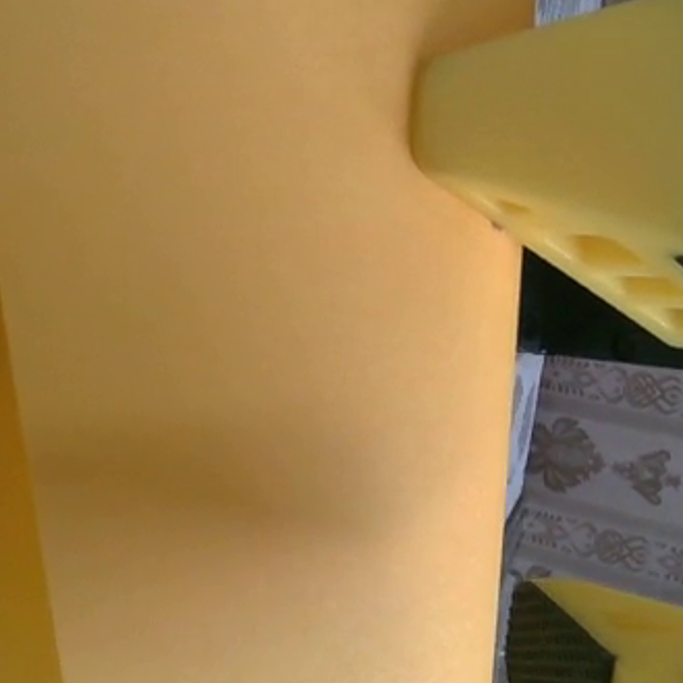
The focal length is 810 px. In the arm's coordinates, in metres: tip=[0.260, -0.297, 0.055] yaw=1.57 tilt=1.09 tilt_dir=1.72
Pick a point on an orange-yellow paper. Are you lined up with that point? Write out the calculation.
Orange-yellow paper: at (262, 320)
Going straight down, the gripper lands at: (159, 587)
Gap right in the picture ~ 0.015 m
Gap up in the picture ~ 0.031 m
Picture right, in the arm's axes = (cos(yaw), sin(yaw)) = (cos(1.57), sin(1.57)) = (0.001, 1.000)
Picture up, in the arm's axes = (-sin(yaw), cos(yaw)) = (-1.000, 0.001)
Move = gap right * picture right + gap up * picture up = 0.015 * (0.001, 1.000) + 0.031 * (-1.000, 0.001) = (-0.031, 0.015) m
New position = tip + move = (0.260, -0.297) + (-0.031, 0.015) = (0.229, -0.282) m
Distance to move = sqrt((-0.031)**2 + 0.015**2) = 0.034 m
Lined up (within 0.02 m)? 0.034 >= 0.02, so no
